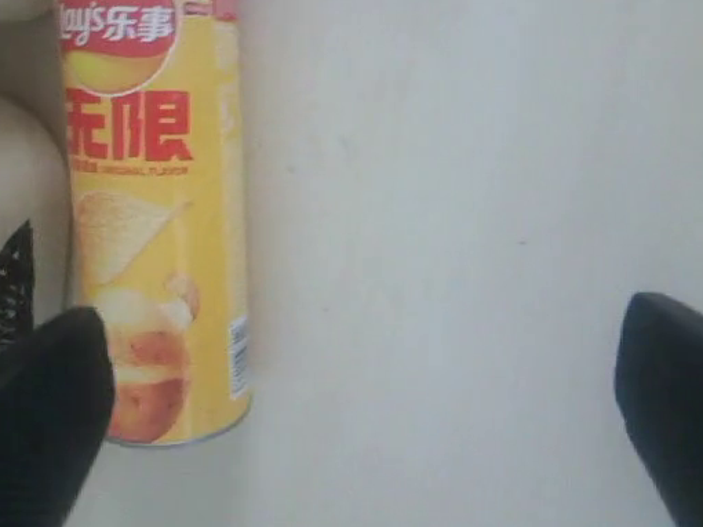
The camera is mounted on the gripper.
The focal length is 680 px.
From this vantage point, how far off is point (659, 253)? Answer in centimetres. Tell me briefly.

Depth: 26.3cm.

Please estimate how far point (575, 523) lies from point (659, 253). Answer in centimetres. Answer in a sentence.

It's about 12.1cm.

Any idea how far point (361, 148) is from point (120, 93)? Answer in centimetres. Tell me briefly.

Approximately 9.9cm.

distance camera point (44, 87)
Answer in centimetres. Tell me briefly.

Approximately 31.5cm.

